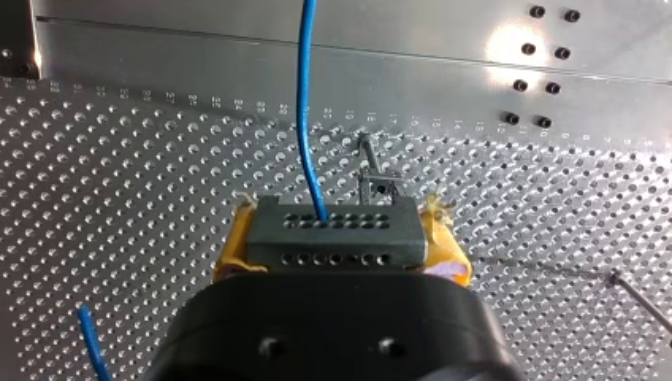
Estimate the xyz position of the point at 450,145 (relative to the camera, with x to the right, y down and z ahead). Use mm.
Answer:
(109, -48, 443)

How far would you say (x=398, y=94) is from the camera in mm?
425

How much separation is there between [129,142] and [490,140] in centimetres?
33.4

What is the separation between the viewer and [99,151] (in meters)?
0.440

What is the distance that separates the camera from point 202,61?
1.352ft

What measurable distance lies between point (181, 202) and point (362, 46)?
8.81 inches

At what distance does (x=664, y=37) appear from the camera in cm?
41.0

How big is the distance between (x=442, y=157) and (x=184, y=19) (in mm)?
258

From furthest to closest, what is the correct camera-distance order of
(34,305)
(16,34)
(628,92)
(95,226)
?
1. (34,305)
2. (95,226)
3. (628,92)
4. (16,34)

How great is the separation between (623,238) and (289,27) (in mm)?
387

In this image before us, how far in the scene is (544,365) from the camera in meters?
0.538

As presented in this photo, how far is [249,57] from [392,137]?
5.72 inches

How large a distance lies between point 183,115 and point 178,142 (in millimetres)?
25

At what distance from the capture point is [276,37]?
40.6cm

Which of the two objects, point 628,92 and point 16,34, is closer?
point 16,34

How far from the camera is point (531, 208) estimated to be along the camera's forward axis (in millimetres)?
468

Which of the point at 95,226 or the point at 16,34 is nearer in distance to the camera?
the point at 16,34

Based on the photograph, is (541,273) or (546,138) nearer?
(546,138)

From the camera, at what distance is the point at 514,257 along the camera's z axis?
487mm

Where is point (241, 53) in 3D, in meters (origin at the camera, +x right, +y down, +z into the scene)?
(-0.080, -0.124, 0.410)

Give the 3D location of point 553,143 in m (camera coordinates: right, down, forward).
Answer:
(0.204, -0.049, 0.444)

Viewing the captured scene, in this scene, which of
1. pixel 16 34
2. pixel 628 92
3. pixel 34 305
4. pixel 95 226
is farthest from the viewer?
pixel 34 305

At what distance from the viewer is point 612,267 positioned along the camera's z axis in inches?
19.41
